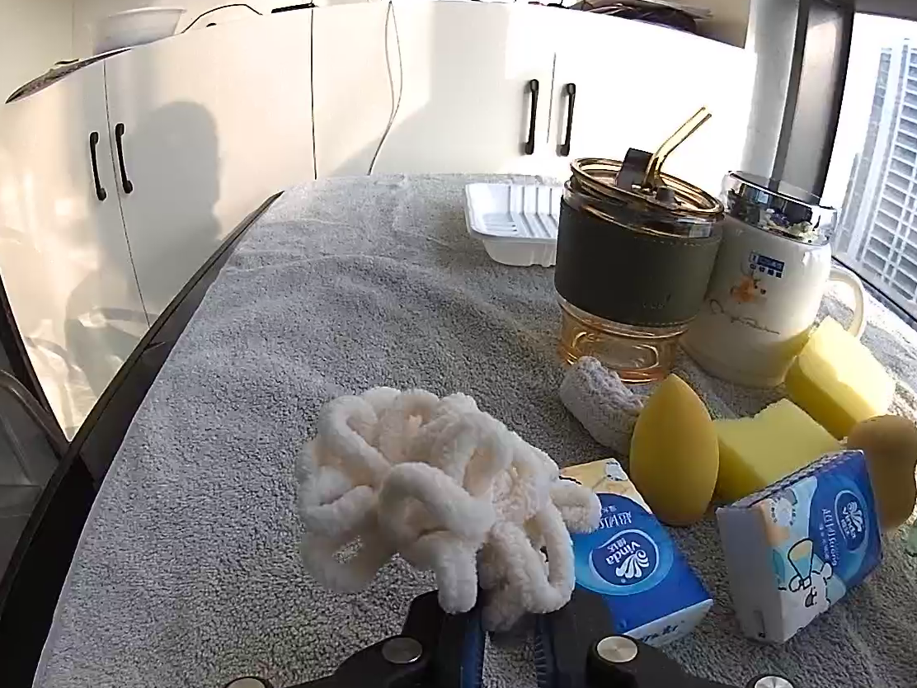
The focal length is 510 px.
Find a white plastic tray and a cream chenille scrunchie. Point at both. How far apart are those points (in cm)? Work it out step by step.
White plastic tray: pixel (510, 220), depth ≈ 50.3 cm
Cream chenille scrunchie: pixel (420, 497), depth ≈ 8.5 cm
Offset across the image ≈ 22.2 cm
Depth offset = 50.3 - 8.5 = 41.8 cm
Straight-line distance = √(offset across the image² + depth offset²) = √(22.2² + 41.8²) = 47.3 cm
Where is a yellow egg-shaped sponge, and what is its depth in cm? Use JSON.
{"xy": [675, 459], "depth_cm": 19.6}
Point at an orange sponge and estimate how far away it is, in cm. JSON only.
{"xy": [891, 468], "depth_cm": 15.9}
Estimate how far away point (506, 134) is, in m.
0.735
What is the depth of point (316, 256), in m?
0.412
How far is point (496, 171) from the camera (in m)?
0.773
